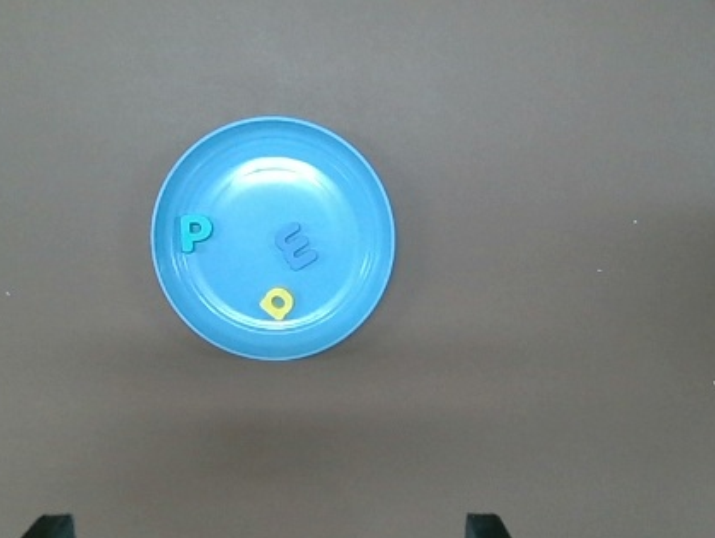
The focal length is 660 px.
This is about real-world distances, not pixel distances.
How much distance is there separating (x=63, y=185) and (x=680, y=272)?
53.0cm

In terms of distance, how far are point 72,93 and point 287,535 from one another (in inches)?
16.71

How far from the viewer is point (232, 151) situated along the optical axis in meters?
0.536

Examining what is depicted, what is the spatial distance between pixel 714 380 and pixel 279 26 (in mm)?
485

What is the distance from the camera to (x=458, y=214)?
566mm

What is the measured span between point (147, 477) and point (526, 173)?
42.1 centimetres

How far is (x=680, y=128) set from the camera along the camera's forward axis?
57.2 centimetres

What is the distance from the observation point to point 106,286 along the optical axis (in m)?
0.549

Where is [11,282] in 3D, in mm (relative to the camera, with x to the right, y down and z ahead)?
(-295, 11, 543)

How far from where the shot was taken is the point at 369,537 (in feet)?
1.947

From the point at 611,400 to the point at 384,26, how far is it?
377 mm

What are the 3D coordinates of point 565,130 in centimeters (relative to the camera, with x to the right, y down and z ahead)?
(17.3, -11.5, 56.5)

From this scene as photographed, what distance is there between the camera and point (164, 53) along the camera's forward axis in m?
0.532

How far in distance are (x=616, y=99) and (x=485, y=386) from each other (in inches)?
10.46

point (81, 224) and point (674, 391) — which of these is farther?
point (674, 391)

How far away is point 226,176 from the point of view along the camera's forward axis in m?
0.541

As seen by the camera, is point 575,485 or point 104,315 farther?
point 575,485

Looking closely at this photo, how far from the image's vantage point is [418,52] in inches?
21.57

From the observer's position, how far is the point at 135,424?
1.854 ft

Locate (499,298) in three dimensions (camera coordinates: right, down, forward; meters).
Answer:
(0.121, 0.025, 0.577)

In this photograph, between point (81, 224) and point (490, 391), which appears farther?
point (490, 391)
